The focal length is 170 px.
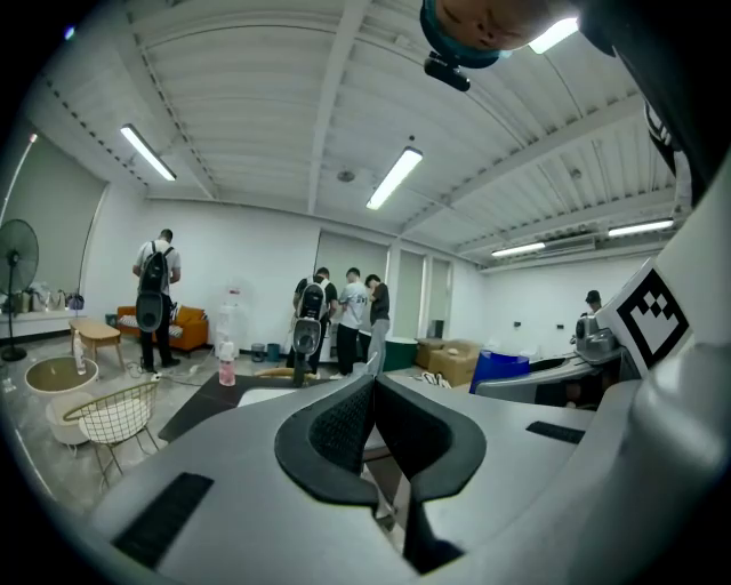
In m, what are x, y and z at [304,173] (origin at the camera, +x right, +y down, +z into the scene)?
(-0.905, -1.686, 2.090)

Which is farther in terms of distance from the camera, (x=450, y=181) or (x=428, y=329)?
(x=428, y=329)

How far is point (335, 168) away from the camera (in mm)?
1881

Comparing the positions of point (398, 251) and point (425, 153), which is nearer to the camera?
point (425, 153)

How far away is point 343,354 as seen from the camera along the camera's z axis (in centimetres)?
235.8

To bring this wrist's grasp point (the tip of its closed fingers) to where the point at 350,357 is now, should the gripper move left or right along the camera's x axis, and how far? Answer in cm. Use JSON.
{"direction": "left", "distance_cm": 26.6}

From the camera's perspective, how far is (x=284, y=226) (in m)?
2.926

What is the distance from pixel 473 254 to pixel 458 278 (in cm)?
76.1

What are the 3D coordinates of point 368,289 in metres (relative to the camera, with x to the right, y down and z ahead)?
(0.004, -0.031, 2.740)

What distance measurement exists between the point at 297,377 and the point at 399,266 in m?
3.299

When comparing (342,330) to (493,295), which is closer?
(342,330)

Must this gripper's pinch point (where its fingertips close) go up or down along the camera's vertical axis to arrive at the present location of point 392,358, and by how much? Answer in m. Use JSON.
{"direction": "down", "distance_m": 1.087}

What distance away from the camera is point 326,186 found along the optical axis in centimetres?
240.1

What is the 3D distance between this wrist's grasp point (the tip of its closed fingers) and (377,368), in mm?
2453

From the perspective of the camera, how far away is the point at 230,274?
252.7cm

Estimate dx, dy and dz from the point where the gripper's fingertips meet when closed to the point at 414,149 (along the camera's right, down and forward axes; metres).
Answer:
(0.400, -1.325, 1.145)

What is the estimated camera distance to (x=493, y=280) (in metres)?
4.222

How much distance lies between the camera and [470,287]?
432.2cm

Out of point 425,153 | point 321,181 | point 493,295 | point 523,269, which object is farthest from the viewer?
point 493,295

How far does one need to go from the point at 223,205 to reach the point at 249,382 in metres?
3.522

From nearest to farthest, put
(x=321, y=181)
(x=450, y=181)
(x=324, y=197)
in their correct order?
(x=450, y=181), (x=321, y=181), (x=324, y=197)

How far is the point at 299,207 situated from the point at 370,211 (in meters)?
1.316

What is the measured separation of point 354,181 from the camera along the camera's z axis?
2.225 metres

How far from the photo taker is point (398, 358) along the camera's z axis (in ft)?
9.435

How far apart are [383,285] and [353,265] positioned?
3.610 ft

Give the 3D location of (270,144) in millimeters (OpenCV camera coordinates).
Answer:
(-1168, -1756, 1520)

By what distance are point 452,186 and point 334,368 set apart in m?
3.235
